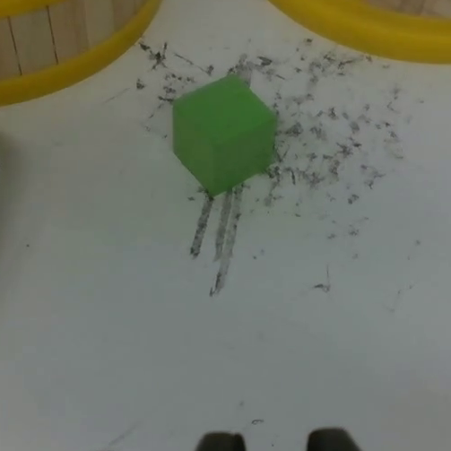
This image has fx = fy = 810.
the green block located at x=221, y=117 camera depth: 35.6 cm
required jaw opening for the green block located at x=221, y=117: 4.8 cm
